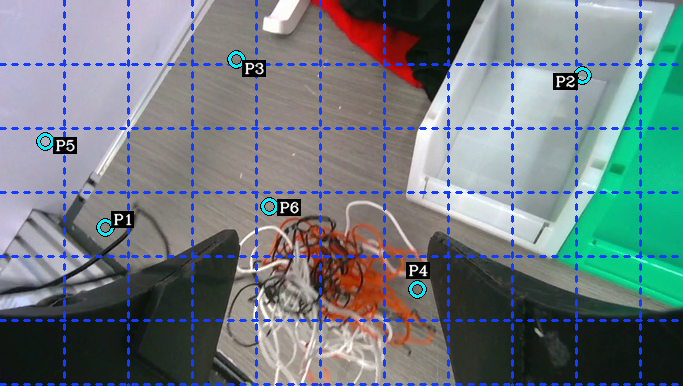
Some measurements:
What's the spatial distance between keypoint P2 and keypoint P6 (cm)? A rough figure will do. Roughly 33 cm in a straight line.
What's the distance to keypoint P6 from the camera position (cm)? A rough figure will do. The depth is 38 cm.
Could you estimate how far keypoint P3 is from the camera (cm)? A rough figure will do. Its depth is about 47 cm.
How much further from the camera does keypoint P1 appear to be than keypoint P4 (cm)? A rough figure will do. 16 cm behind.
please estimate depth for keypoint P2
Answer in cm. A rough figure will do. About 31 cm.
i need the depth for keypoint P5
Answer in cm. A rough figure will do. I'd say 50 cm.
